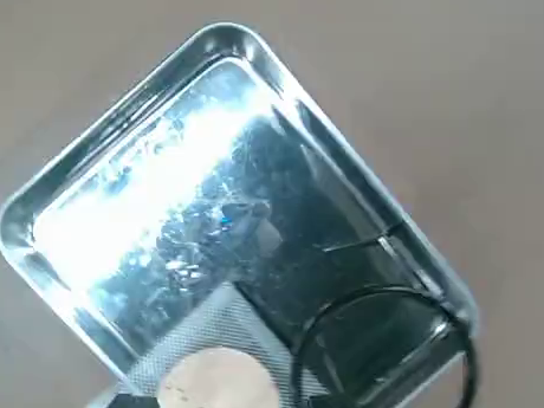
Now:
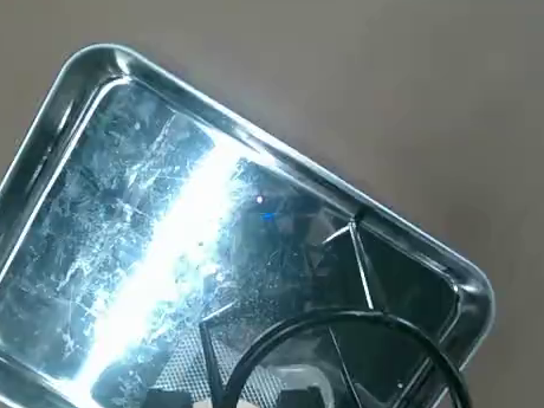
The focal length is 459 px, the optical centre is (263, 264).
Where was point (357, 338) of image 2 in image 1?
[359, 331]
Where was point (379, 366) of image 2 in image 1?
[369, 358]
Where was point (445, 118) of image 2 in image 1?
[478, 177]
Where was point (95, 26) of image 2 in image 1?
[226, 6]
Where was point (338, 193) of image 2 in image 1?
[382, 209]
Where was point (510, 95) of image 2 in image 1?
[529, 175]
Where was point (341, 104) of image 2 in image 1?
[404, 139]
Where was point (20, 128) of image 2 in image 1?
[132, 67]
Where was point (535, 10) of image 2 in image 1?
out of view
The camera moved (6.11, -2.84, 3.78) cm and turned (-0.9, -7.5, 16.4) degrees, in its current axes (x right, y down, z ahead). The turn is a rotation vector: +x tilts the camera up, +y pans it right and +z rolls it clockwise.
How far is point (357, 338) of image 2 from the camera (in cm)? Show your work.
Match in image 1: (359, 331)
Lens distortion: small
Without the rotation = (359, 331) rotated by (0.9, 7.5, -16.4) degrees = (438, 287)
Shift in x = 438 − 357 = 81 px
Pixels from centre = 438 − 263 = 175 px
Depth = (focal length × move right − pixels from centre × move ahead) / shift = (459 × 6.11 − 175 × 3.78) / 81 = (2804.49 − 661.5) / 81 = 2142.99 / 81 = 26.5 cm
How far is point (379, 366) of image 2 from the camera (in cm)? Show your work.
Match in image 1: (369, 358)
Lens distortion: small
Without the rotation = (369, 358) rotated by (0.9, 7.5, -16.4) degrees = (456, 311)
Shift in x = 456 − 379 = 77 px
Pixels from centre = 456 − 263 = 193 px
Depth = (focal length × move right − pixels from centre × move ahead) / shift = (459 × 6.11 − 193 × 3.78) / 77 = (2804.49 − 729.54) / 77 = 2074.95 / 77 = 26.9 cm
